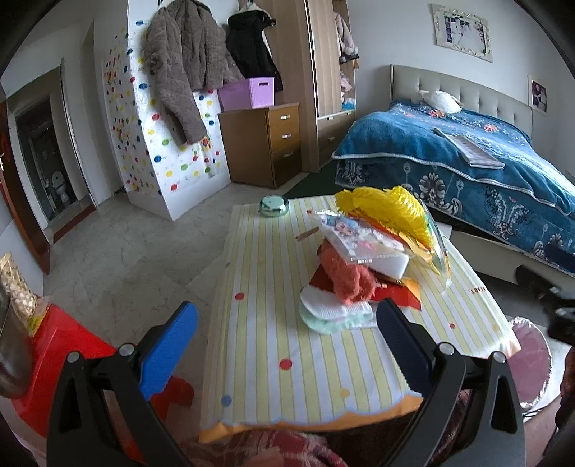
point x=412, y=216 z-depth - 24 centimeters
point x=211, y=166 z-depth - 149 centimeters
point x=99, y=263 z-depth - 109 centimeters
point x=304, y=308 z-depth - 27 centimeters
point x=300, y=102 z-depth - 140 centimeters
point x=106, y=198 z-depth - 202 centimeters
